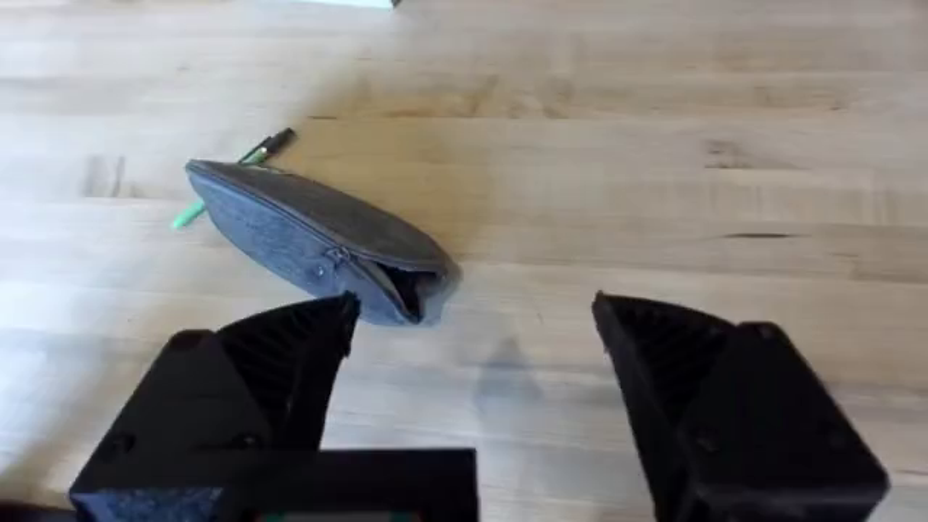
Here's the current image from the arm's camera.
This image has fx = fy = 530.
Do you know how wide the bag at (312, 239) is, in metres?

0.088 m

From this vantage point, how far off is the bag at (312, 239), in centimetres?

40.4 cm

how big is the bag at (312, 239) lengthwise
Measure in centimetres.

22.6 cm

